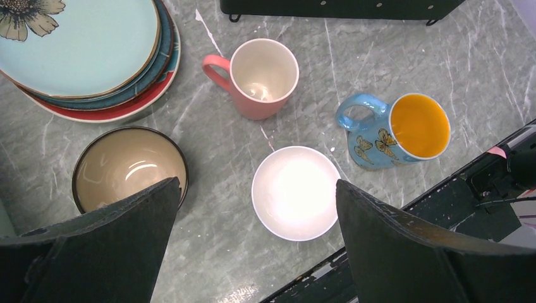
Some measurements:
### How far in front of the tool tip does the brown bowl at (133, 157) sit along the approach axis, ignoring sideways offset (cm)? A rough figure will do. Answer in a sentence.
Measured along the approach axis, the fingertips are short of the brown bowl at (133, 157) by 13 cm.

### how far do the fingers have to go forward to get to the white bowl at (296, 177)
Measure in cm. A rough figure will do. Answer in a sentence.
The forward distance from the fingertips along the gripper's pointing direction to the white bowl at (296, 177) is 13 cm.

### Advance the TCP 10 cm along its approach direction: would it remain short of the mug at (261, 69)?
Yes

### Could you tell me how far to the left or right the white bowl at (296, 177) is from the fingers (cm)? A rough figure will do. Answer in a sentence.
The sideways correction needed to align the end effector with the white bowl at (296, 177) is 4 cm right.

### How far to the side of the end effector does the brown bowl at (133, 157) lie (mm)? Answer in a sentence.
The arm's lateral step to align the jaws with the brown bowl at (133, 157) is 164 mm left.

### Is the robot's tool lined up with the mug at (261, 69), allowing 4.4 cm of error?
No

